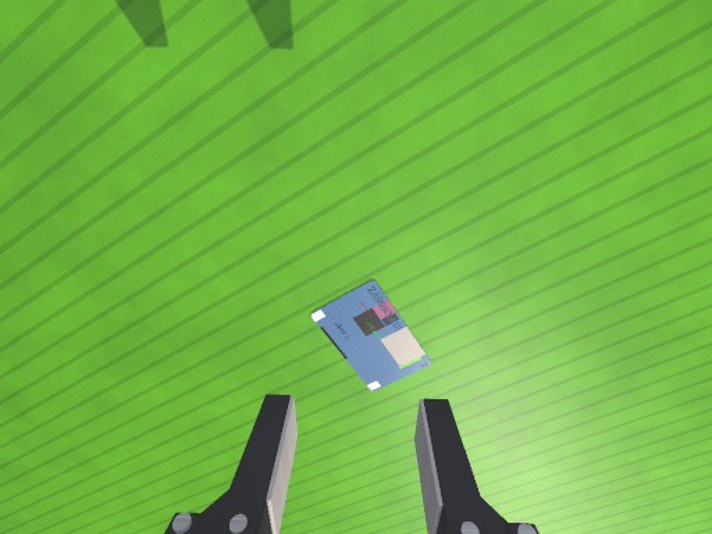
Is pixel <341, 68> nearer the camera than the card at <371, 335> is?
yes
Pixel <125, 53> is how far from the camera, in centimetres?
18.5
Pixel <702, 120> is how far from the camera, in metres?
0.193
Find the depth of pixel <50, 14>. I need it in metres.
0.178
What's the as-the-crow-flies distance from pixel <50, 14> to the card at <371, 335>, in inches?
10.1
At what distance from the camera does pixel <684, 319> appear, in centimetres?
24.8
